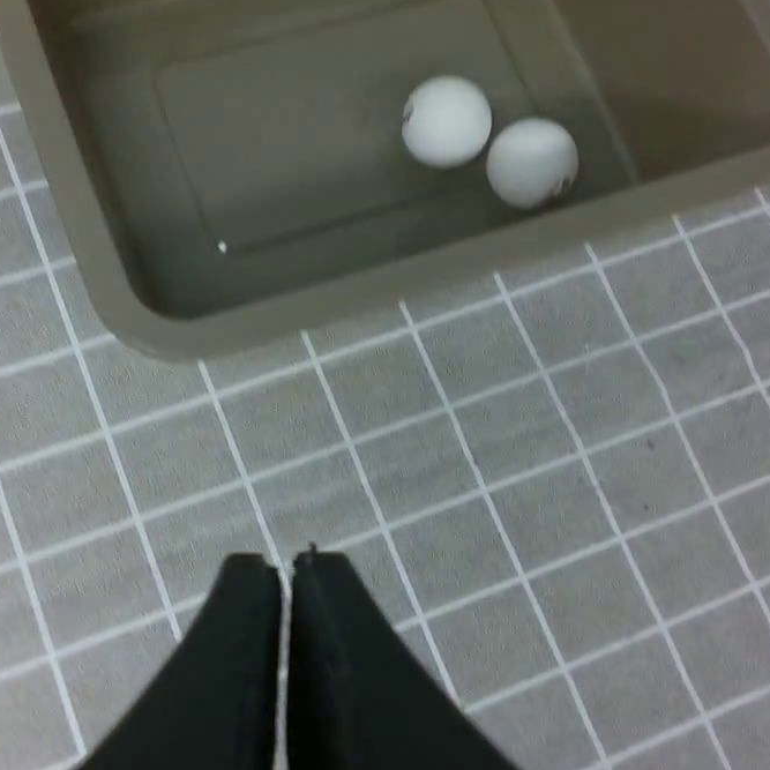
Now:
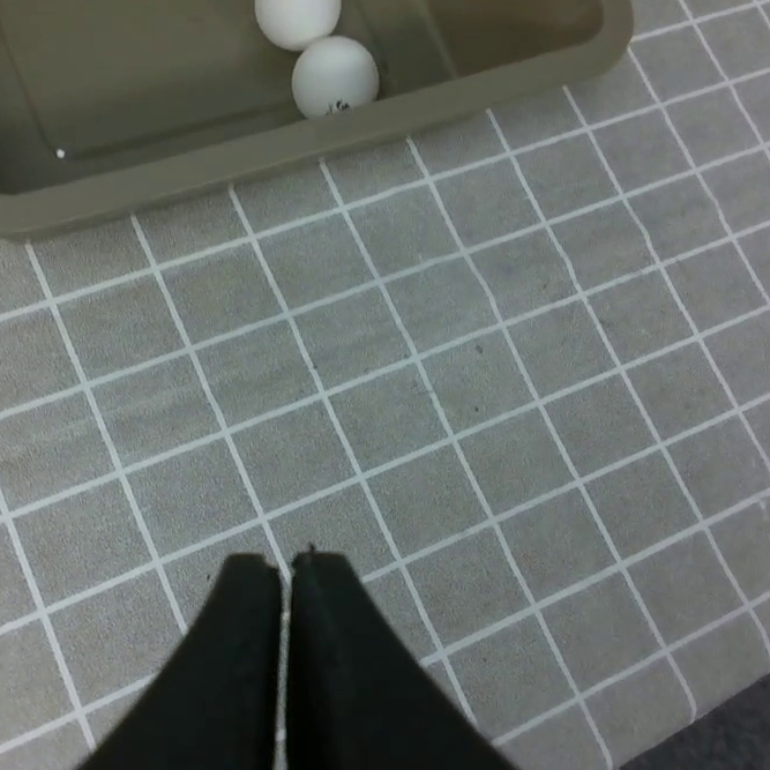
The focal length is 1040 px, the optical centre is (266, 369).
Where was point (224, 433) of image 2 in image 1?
[383, 529]
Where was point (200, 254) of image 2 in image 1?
[360, 345]
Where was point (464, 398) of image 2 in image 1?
[633, 496]
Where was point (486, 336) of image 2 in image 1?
[658, 430]
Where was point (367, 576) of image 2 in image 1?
[529, 684]
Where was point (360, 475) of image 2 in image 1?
[522, 574]
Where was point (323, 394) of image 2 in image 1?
[484, 489]
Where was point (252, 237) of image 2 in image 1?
[412, 327]
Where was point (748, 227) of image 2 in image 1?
out of view
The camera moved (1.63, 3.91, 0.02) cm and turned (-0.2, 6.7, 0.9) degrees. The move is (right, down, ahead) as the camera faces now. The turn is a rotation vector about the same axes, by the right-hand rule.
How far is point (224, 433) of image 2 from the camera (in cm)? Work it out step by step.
In image 1: (383, 529)
Lens distortion: small
With the camera's turn undone = (383, 529) rotated by (0.2, -6.7, -0.9) degrees = (263, 523)
Parallax in y = 523 - 433 = 90 px
Pixels from centre = 523 - 369 = 154 px
Depth = (focal length · move down - pixels from centre · move ahead) / parallax = (1040 · 3.91 - 154 · 0.02) / 90 = (4066.4 - 3.08) / 90 = 4063.32 / 90 = 45.1 cm
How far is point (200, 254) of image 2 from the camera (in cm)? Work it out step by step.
In image 1: (360, 345)
Lens distortion: small
With the camera's turn undone = (360, 345) rotated by (0.2, -6.7, -0.9) degrees = (238, 341)
Parallax in y = 341 - 254 = 87 px
Pixels from centre = 341 - 369 = -28 px
Depth = (focal length · move down - pixels from centre · move ahead) / parallax = (1040 · 3.91 - (-28) · 0.02) / 87 = (4066.4 - (-0.56)) / 87 = 4066.96 / 87 = 46.7 cm
